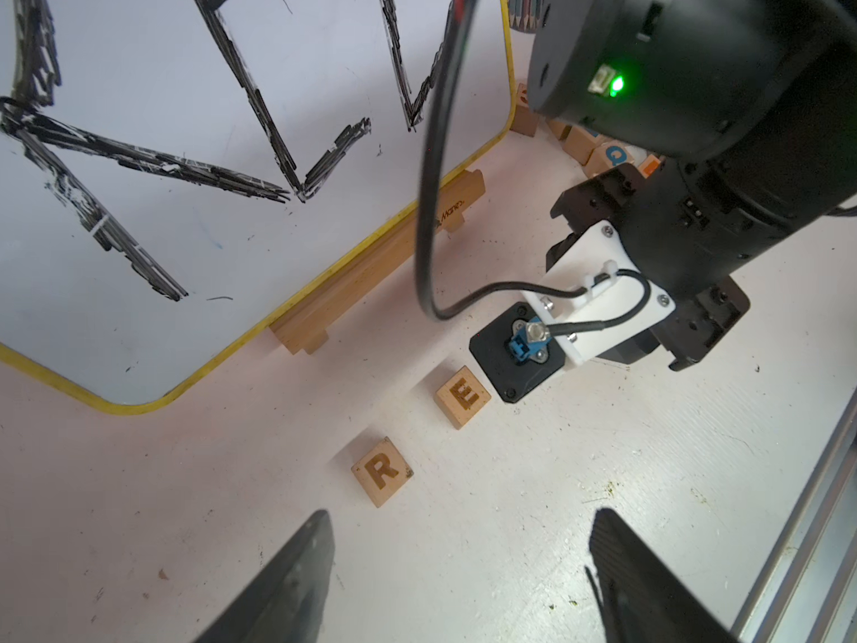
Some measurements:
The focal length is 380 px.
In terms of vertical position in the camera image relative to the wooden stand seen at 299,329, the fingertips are further down.
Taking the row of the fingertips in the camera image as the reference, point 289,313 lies above it.
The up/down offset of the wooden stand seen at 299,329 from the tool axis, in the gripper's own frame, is 1.2 inches down.
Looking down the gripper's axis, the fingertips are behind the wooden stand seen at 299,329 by 6.2 inches.
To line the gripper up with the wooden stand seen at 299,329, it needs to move 4.3 inches left.
